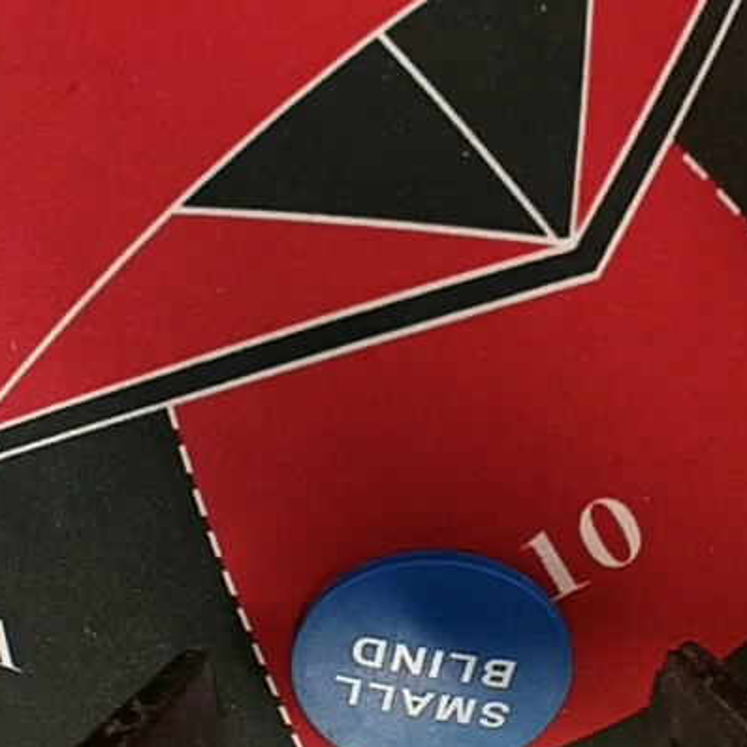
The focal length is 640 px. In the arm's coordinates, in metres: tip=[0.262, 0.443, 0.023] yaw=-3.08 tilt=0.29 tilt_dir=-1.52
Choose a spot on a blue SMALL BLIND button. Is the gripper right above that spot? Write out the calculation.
Blue SMALL BLIND button: pixel (433, 661)
Going straight down, the gripper lands at: (438, 663)
Offset right in the image ≈ -0.001 m
Offset up in the image ≈ 0.000 m
Image right, in the arm's axes = (cos(yaw), sin(yaw)) = (cos(-3.08), sin(-3.08)) = (-0.998, -0.062)
Image up, in the arm's axes = (-sin(yaw), cos(yaw)) = (0.062, -0.998)
Move = offset right × image right + offset up × image up = -0.001 × (-0.998, -0.062) + 0.000 × (0.062, -0.998) = (0.001, 0.000) m
Goal = tip + move = (0.262, 0.443) + (0.001, 0.000) = (0.263, 0.443) m
Distance to move = √(0.001² + 0.000²) = 0.001 m
Lined up (within 0.02 m)? 0.001 < 0.02, so yes
